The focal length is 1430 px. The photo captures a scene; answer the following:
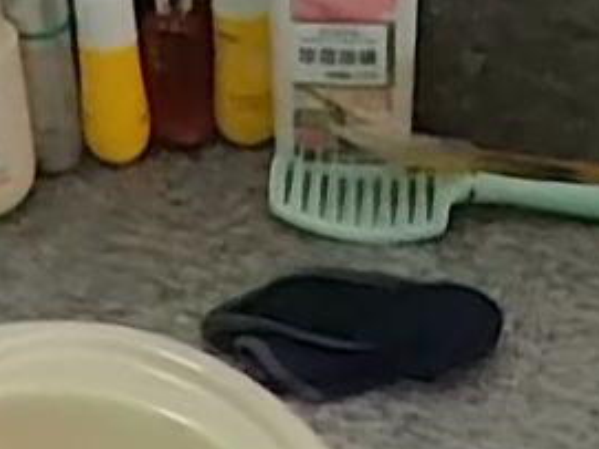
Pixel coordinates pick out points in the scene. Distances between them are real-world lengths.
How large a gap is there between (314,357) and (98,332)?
0.13 meters

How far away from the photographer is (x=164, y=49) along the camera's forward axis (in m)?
0.96

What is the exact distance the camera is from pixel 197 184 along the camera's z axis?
1.00 m

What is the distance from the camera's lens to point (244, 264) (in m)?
0.92

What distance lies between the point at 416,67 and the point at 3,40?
278 millimetres

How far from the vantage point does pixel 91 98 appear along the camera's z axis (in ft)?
3.22

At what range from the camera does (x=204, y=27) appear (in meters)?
0.95

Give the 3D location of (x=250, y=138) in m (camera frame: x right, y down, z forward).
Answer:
(-0.034, -0.061, 1.009)

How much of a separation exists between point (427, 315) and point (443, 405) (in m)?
0.05

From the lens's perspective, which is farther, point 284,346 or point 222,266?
point 222,266

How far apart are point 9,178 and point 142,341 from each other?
0.17 m

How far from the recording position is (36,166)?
963 mm

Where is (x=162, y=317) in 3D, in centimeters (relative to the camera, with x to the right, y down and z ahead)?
(-8.5, 5.7, 88.6)

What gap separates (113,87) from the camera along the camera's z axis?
0.98 meters

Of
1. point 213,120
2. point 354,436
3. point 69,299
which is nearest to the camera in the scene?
point 354,436

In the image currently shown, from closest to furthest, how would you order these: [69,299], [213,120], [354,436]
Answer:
[354,436] → [69,299] → [213,120]

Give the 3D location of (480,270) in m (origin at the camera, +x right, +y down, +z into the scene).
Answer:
(0.118, 0.030, 0.928)

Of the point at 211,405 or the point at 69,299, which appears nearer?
the point at 211,405

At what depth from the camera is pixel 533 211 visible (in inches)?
37.58

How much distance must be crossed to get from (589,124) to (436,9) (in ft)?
0.45

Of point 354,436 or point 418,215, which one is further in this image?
point 418,215

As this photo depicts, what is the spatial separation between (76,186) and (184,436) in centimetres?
23.4

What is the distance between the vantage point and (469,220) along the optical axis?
3.109ft
